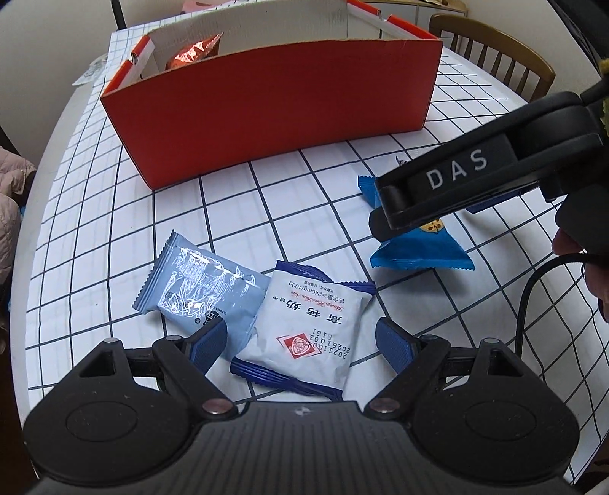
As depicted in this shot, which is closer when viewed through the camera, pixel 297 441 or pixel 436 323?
pixel 297 441

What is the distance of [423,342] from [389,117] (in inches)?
8.58

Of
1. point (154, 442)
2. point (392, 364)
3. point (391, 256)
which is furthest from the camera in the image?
point (391, 256)

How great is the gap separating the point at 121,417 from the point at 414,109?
0.980 feet

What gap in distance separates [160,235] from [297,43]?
17.7 centimetres

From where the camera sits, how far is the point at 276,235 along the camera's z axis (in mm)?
205

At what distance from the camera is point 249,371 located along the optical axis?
144 millimetres

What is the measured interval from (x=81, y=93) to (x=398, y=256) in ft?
2.39

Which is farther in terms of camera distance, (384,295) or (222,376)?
(384,295)

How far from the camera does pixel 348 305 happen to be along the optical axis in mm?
162

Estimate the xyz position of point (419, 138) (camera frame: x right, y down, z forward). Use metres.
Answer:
(0.120, -0.116, 0.256)

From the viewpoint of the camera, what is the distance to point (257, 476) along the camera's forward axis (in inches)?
1.54

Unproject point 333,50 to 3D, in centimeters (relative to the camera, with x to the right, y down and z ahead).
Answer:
(2.3, -14.3, 16.3)

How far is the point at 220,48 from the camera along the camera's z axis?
0.984 ft

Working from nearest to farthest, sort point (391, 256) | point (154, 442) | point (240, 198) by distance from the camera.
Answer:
1. point (154, 442)
2. point (391, 256)
3. point (240, 198)

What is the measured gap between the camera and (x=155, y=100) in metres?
0.16

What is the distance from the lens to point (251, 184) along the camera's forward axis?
0.759 ft

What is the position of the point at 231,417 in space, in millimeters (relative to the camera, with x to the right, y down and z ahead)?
(-16, 38, 57)

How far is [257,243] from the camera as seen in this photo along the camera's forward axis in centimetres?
20.2

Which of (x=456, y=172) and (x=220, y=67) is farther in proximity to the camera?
(x=220, y=67)

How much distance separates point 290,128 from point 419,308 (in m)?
0.17

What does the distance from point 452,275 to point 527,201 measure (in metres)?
0.14

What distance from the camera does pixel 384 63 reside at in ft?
0.59
